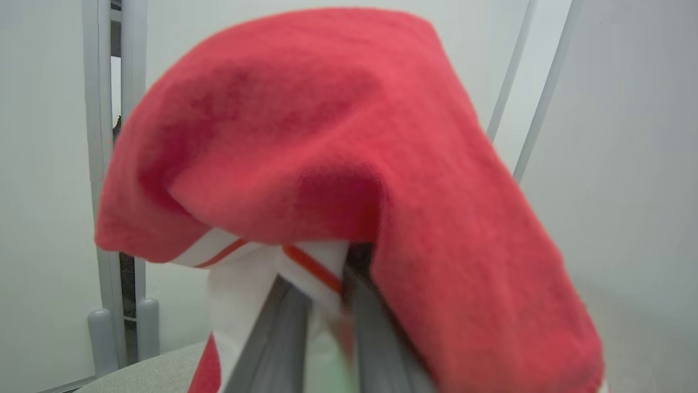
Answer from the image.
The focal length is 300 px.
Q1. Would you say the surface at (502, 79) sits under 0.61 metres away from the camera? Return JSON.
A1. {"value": false}

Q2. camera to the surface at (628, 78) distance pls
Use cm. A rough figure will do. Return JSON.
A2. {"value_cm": 74}

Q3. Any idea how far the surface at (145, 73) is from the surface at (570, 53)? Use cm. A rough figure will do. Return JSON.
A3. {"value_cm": 102}

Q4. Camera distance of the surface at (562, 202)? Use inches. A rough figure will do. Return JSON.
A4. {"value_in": 35}

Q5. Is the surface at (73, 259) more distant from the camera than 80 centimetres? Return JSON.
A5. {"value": false}

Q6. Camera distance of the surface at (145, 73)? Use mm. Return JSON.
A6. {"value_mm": 444}

